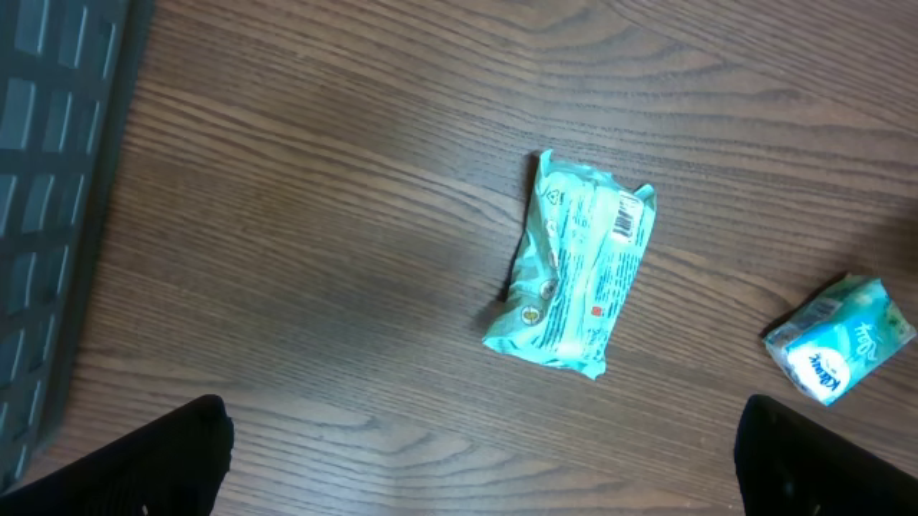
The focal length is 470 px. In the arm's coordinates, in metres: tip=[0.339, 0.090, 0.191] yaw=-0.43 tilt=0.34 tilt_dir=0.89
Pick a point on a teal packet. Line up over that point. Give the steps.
Teal packet: pixel (588, 217)
Spot straight below the gripper: (432, 274)
Error right in the image ≈ 0.089 m
Error up in the image ≈ 0.038 m
Image right, in the arm's axes = (cos(yaw), sin(yaw)) = (cos(-0.43), sin(-0.43)) = (0.909, -0.417)
Image up, in the arm's axes = (-sin(yaw), cos(yaw)) = (0.417, 0.909)
Move = error right × image right + error up × image up = 0.089 × (0.909, -0.417) + 0.038 × (0.417, 0.909) = (0.097, -0.003) m
Target = tip + move = (0.339, 0.090) + (0.097, -0.003) = (0.436, 0.087) m
Length of the move = √(0.097² + (-0.003)²) = 0.097 m
Lined up already (within 0.02 m)? 0.097 ≥ 0.02, so no
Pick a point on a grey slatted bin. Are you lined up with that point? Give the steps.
Grey slatted bin: pixel (72, 40)
Spot straight below the gripper: (432, 274)
Error right in the image ≈ -0.149 m
Error up in the image ≈ 0.110 m
Image right, in the arm's axes = (cos(yaw), sin(yaw)) = (cos(-0.43), sin(-0.43)) = (0.909, -0.417)
Image up, in the arm's axes = (-sin(yaw), cos(yaw)) = (0.417, 0.909)
Move = error right × image right + error up × image up = -0.149 × (0.909, -0.417) + 0.110 × (0.417, 0.909) = (-0.090, 0.162) m
Target = tip + move = (0.339, 0.090) + (-0.090, 0.162) = (0.249, 0.252) m
Length of the move = √((-0.090)² + 0.162²) = 0.185 m
Lined up (within 0.02 m)? 0.185 ≥ 0.02, so no
